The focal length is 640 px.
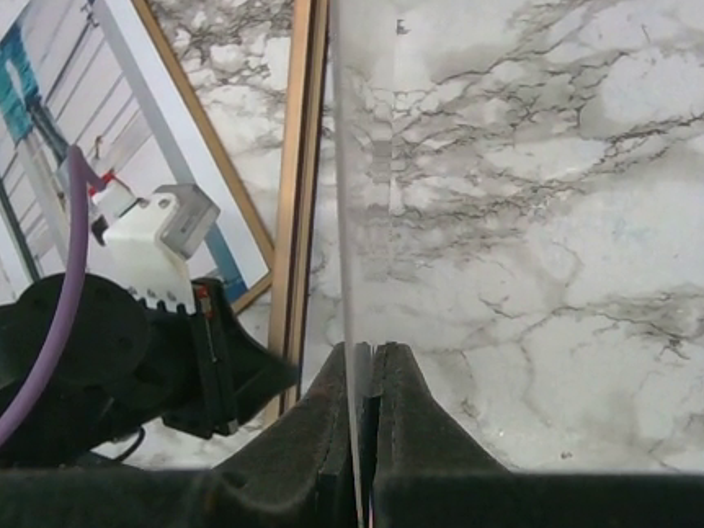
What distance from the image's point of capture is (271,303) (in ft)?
1.62

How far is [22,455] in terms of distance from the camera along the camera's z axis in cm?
30.5

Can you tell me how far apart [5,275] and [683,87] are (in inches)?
26.17

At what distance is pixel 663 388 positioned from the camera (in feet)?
1.17

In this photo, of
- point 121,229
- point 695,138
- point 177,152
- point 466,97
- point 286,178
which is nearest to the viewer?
point 695,138

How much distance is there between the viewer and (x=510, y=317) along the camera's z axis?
0.41 m

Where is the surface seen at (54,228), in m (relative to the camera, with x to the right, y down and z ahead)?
(-0.292, -0.035, 0.656)

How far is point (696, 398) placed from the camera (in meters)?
0.35

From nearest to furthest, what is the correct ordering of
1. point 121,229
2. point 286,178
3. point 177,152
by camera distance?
point 121,229
point 286,178
point 177,152

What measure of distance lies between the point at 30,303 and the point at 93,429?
88 mm

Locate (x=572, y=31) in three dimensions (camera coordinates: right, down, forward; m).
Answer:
(0.136, -0.143, 0.385)

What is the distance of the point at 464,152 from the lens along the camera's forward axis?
16.68 inches

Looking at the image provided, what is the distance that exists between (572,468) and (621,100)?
0.739 feet

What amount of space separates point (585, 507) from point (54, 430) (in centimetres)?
31.6

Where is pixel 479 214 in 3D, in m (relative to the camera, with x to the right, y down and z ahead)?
(0.084, -0.032, 0.419)

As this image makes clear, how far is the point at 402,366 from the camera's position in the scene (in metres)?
0.12

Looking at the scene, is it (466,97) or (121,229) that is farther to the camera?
(466,97)

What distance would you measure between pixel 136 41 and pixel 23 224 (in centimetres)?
23.3

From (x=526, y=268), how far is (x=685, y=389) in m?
0.12

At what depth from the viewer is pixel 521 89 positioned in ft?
1.32

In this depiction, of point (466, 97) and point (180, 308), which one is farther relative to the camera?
point (466, 97)

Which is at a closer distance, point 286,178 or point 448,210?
point 448,210

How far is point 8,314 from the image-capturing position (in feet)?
0.90
